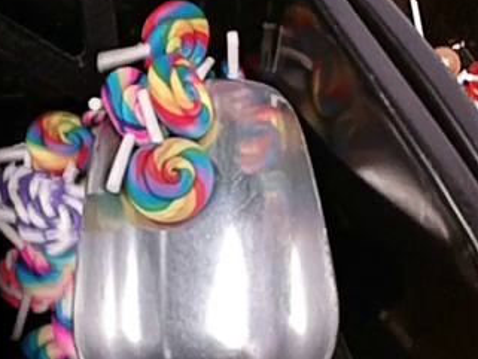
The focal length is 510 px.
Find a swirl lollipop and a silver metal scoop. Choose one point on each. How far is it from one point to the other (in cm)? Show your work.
Swirl lollipop: pixel (171, 173), depth: about 12.8 cm
Silver metal scoop: pixel (209, 315), depth: about 10.9 cm
Offset in the image plane: about 3.3 cm
Depth offset = 12.8 - 10.9 = 1.9 cm
Distance = sqrt(offset in the image plane^2 + depth offset^2) = sqrt(3.3^2 + 1.9^2) = 3.8 cm
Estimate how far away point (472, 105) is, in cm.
9.2
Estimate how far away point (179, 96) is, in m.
0.14
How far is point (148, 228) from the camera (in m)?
0.12
